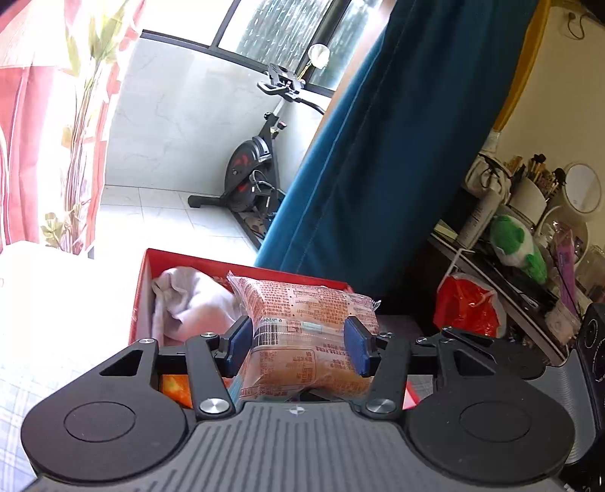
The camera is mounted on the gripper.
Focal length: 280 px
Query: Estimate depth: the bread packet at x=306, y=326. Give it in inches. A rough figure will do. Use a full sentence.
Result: The distance between the lens and the bread packet at x=306, y=326 is 6 in.
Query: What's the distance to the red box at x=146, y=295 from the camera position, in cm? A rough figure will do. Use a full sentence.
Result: The distance between the lens and the red box at x=146, y=295 is 28 cm.
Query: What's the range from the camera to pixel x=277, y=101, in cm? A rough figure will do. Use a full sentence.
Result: Seen from the camera, pixel x=277, y=101 lies at a depth of 181 cm.
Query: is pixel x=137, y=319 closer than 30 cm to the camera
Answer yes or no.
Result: yes
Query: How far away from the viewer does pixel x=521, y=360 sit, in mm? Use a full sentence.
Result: From the lens, pixel x=521, y=360 is about 139 mm away.
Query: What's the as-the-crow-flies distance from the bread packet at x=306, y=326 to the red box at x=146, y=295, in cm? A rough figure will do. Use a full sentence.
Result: The distance separating the bread packet at x=306, y=326 and the red box at x=146, y=295 is roughly 22 cm.
